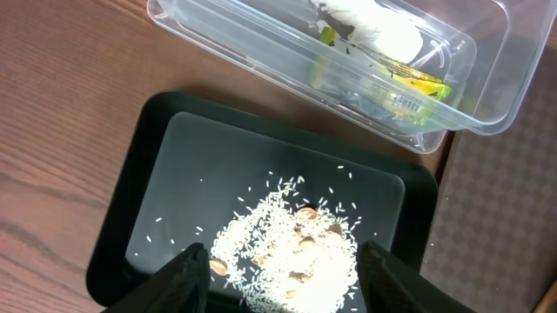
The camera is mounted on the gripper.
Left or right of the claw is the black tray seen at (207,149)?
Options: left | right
left
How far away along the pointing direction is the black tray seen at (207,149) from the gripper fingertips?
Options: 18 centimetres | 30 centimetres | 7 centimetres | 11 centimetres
18 centimetres
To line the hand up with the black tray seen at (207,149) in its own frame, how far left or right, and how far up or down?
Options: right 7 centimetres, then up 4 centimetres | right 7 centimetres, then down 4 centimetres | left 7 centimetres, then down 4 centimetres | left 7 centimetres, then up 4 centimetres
left 7 centimetres, then down 4 centimetres
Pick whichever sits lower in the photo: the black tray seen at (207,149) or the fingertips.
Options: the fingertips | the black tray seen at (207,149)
the fingertips
